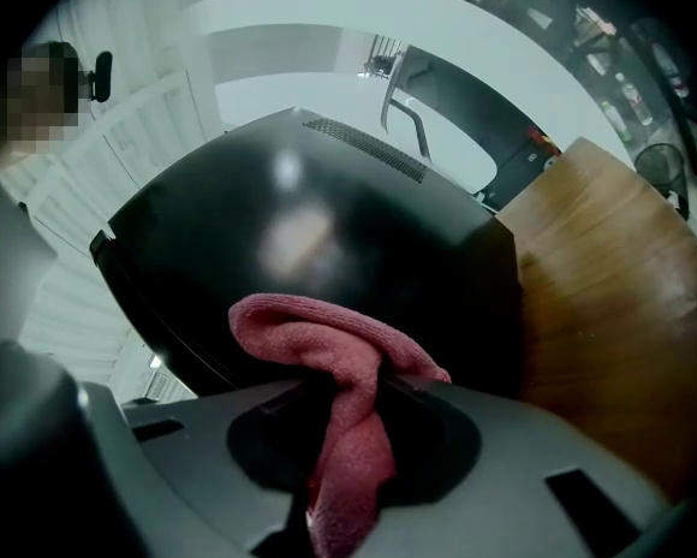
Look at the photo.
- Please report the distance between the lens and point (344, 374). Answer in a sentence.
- The depth is 8.4 cm.
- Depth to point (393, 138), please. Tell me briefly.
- Estimated at 108.4 cm.
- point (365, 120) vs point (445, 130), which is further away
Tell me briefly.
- point (365, 120)
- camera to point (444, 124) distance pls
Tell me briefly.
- Roughly 77.7 cm.
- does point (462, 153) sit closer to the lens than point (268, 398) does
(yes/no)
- No.
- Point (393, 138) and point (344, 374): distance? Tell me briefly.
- About 148.1 cm apart.
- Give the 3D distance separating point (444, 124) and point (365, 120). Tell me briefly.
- Close to 107.8 cm.
